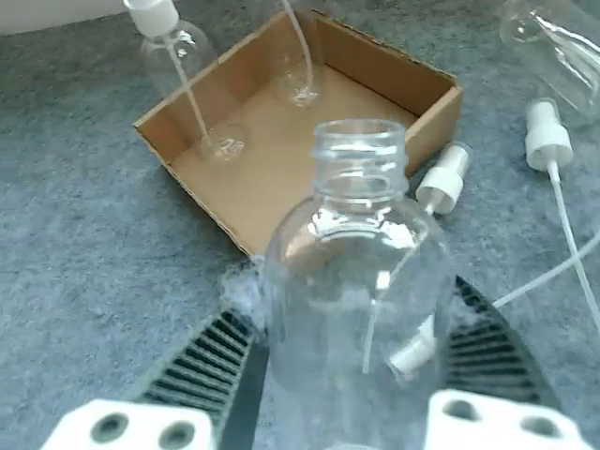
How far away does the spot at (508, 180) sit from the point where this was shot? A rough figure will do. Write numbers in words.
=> Two hundred fifty-two millimetres
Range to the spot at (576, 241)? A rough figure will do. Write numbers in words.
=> Two hundred twenty-six millimetres
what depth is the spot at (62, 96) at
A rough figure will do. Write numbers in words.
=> Three hundred eighty-nine millimetres
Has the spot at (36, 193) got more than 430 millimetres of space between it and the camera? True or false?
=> False
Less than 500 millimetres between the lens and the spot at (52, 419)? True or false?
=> True
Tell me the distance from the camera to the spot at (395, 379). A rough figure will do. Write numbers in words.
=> One hundred two millimetres
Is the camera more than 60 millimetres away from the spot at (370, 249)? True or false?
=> True
